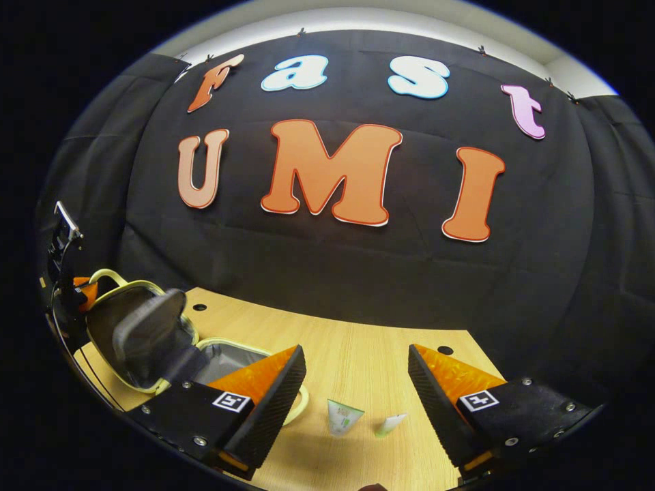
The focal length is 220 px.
deeper of the wooden table at column 352, row 354 and the spot at pixel column 435, row 124: wooden table at column 352, row 354
camera distance difference the spot at pixel column 312, row 297 vs the spot at pixel column 211, row 345 (cm): 27.4
point-to-point distance the spot at pixel column 361, row 162–the wooden table at column 352, row 354 (cm): 56.3
viewer distance to the spot at pixel column 224, row 207 (cm): 63.8
distance camera to the spot at pixel column 483, row 270 (cm): 52.7
camera-to-spot at pixel column 241, row 114 distance (cm): 53.6
the spot at pixel column 361, row 162 distance from lens (cm): 51.1
